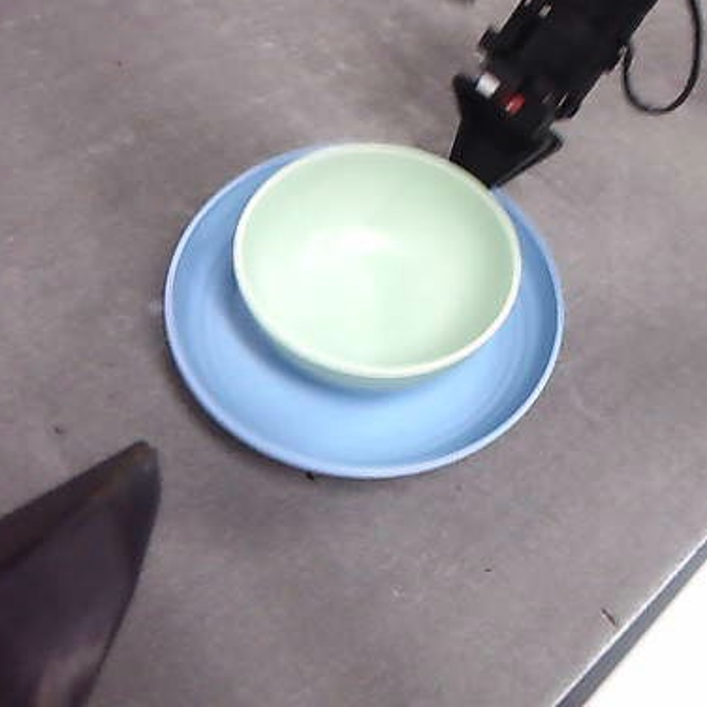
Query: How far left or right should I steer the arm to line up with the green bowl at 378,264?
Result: left by 5.8 centimeters
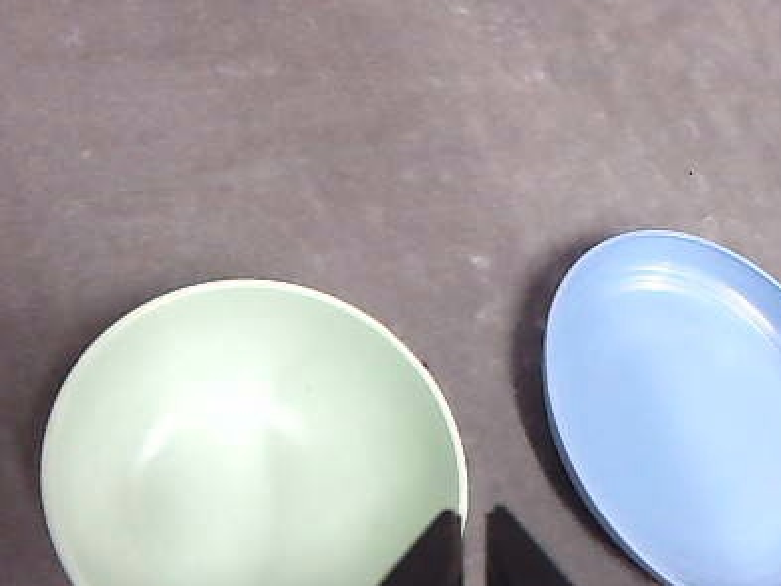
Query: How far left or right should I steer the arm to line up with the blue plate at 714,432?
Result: right by 11.9 centimeters
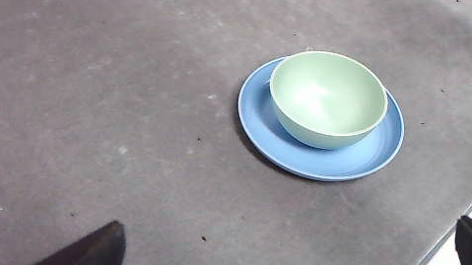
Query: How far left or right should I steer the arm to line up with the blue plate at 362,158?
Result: right by 8.0 centimeters
